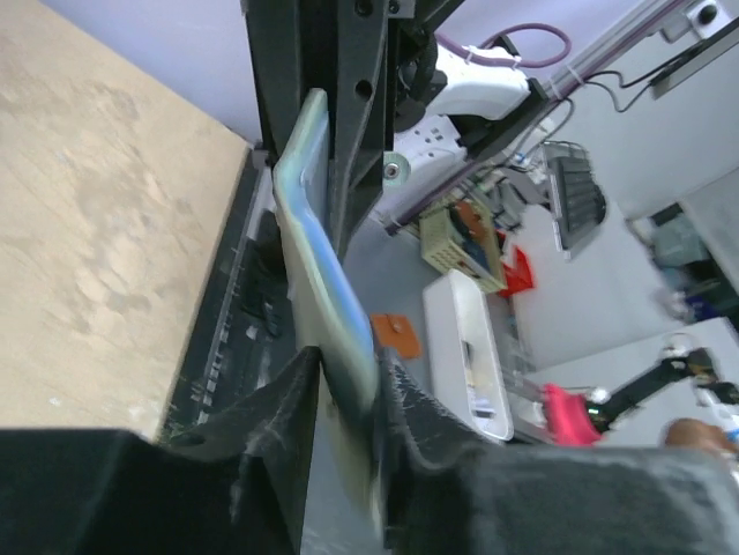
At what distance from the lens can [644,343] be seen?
2409 mm

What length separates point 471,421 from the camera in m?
0.09

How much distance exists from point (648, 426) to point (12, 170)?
2.46 metres

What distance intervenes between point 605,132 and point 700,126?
0.51m

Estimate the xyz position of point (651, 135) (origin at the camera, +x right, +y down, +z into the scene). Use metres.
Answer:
(1.538, -0.808, 2.472)

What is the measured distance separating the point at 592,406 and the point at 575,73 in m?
0.69

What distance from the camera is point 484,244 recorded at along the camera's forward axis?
115.5cm

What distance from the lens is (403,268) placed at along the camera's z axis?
3.073 feet

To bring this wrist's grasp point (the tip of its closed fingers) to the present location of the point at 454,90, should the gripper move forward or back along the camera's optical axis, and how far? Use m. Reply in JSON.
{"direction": "forward", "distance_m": 0.264}

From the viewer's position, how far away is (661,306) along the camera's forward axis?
251.1 centimetres

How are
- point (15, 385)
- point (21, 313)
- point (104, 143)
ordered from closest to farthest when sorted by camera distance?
1. point (15, 385)
2. point (21, 313)
3. point (104, 143)

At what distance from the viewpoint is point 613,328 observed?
2.66 meters

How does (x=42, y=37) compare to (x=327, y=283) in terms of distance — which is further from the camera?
(x=42, y=37)

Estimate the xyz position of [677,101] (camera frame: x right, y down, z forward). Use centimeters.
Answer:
(157.3, -93.7, 231.1)

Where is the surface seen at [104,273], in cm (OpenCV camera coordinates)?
(-30.3, -0.9, 49.8)

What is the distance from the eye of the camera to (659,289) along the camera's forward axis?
8.377ft

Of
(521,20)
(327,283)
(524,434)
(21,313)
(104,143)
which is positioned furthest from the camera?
(521,20)

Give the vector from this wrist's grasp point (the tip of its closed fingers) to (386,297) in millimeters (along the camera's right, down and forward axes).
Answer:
(29, 6, 697)

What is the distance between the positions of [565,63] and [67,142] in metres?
0.74

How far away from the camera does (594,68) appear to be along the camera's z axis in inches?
27.89

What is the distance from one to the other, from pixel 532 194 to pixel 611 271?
2240mm

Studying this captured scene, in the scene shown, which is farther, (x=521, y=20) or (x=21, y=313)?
(x=521, y=20)

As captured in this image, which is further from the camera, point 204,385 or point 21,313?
point 21,313

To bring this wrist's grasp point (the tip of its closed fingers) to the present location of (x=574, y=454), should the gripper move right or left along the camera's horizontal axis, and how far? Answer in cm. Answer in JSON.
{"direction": "right", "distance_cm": 2.6}

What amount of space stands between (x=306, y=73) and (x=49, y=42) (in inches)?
24.39

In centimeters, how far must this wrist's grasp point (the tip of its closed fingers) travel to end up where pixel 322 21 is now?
14.8

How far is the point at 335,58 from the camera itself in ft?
0.65
